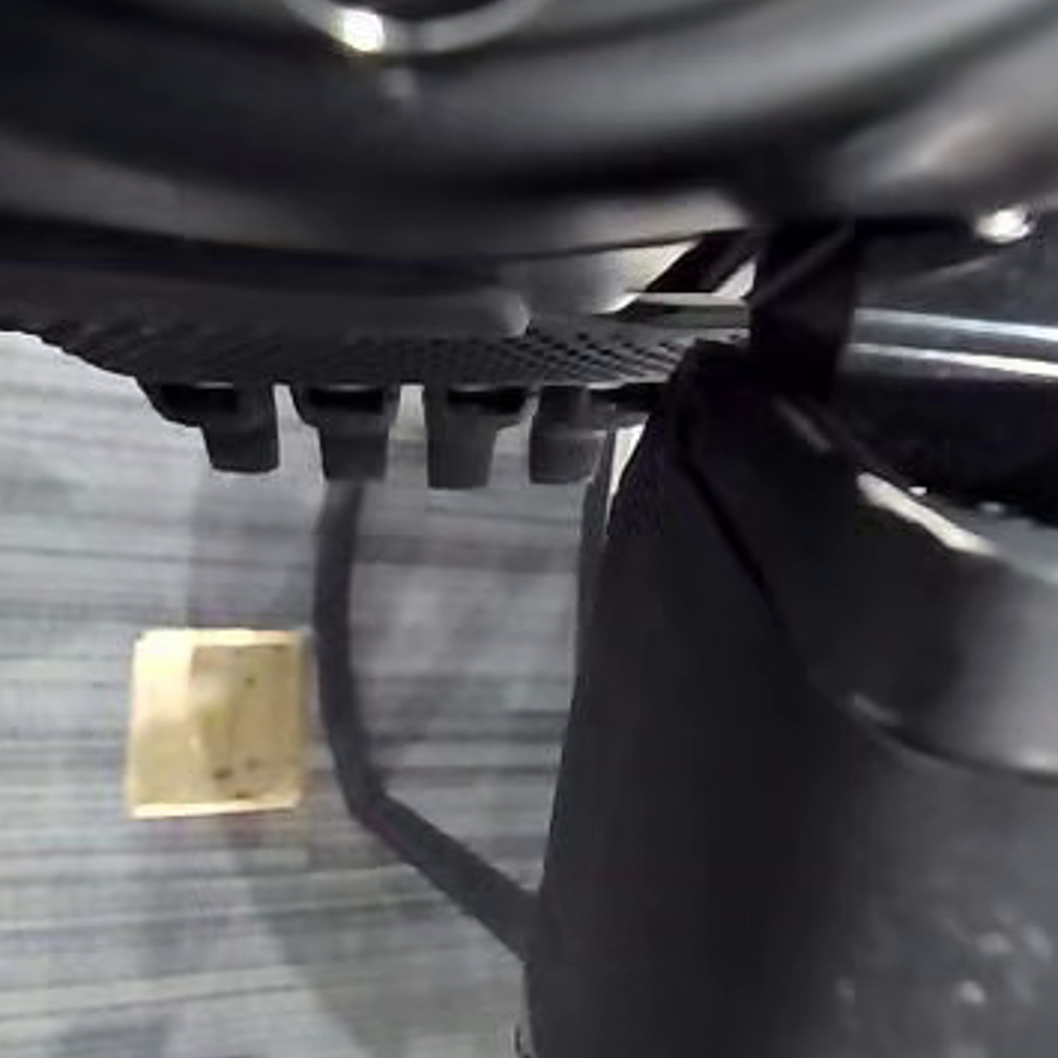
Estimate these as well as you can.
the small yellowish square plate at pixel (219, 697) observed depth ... 61.2 cm
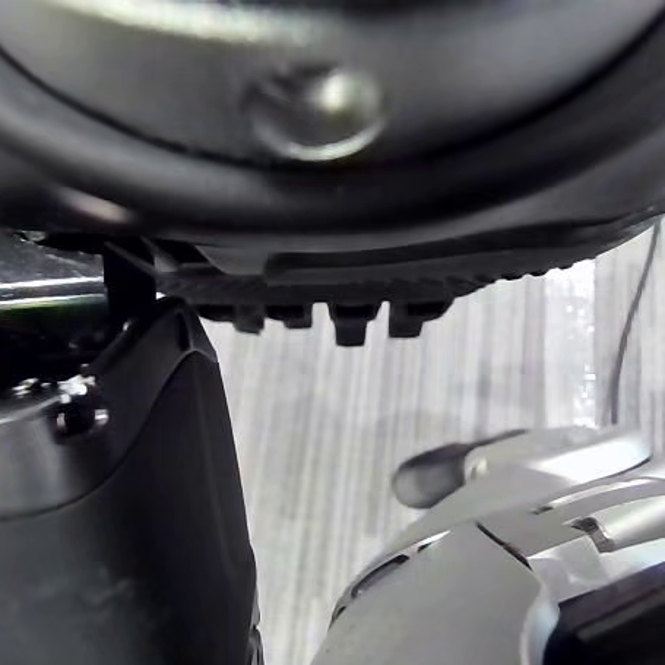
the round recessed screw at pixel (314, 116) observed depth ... 5.0 cm
